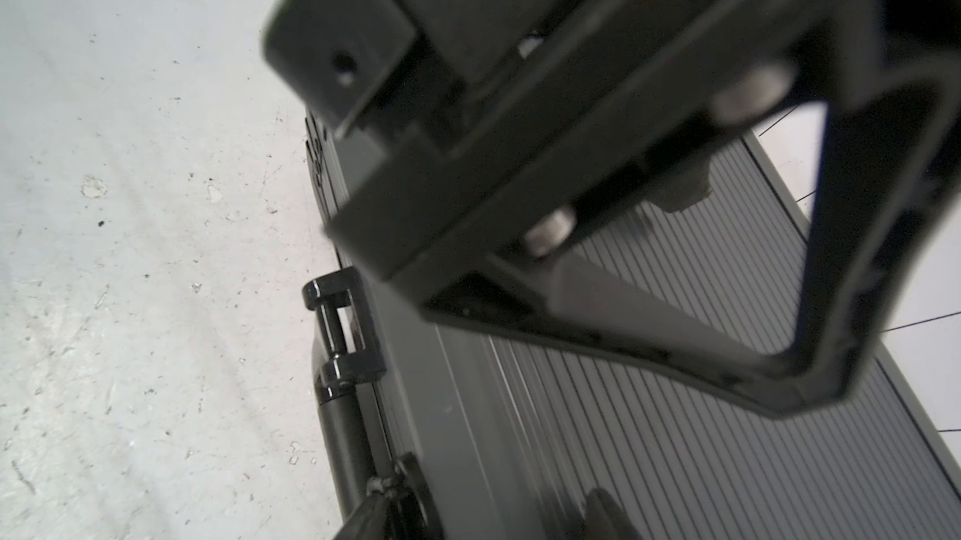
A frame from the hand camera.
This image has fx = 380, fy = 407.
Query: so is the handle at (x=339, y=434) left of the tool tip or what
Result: Yes.
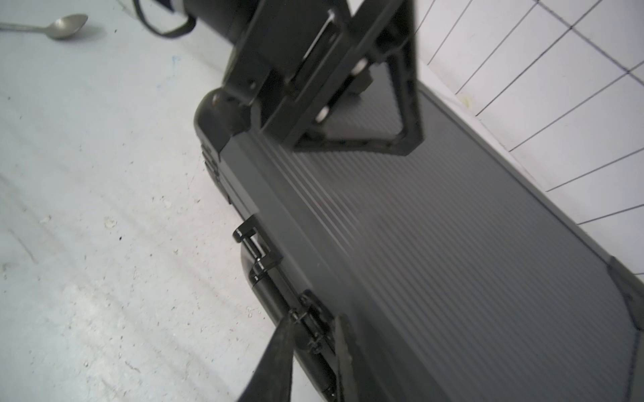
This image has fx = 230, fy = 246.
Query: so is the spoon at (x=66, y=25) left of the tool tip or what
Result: Yes.
